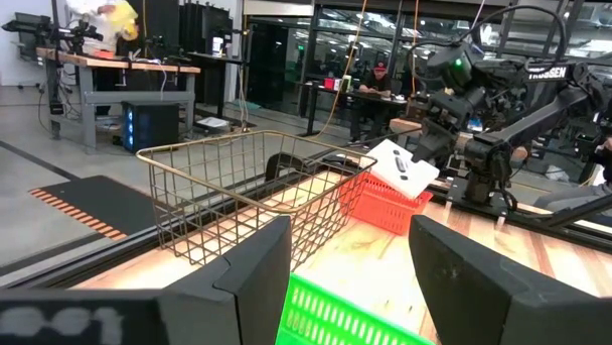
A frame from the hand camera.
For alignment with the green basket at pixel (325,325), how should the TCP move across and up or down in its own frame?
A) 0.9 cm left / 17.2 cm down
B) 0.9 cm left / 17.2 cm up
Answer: A
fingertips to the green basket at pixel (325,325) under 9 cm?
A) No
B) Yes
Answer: A
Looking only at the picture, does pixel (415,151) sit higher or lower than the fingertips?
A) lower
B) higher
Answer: B
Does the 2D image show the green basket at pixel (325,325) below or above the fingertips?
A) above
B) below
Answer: B
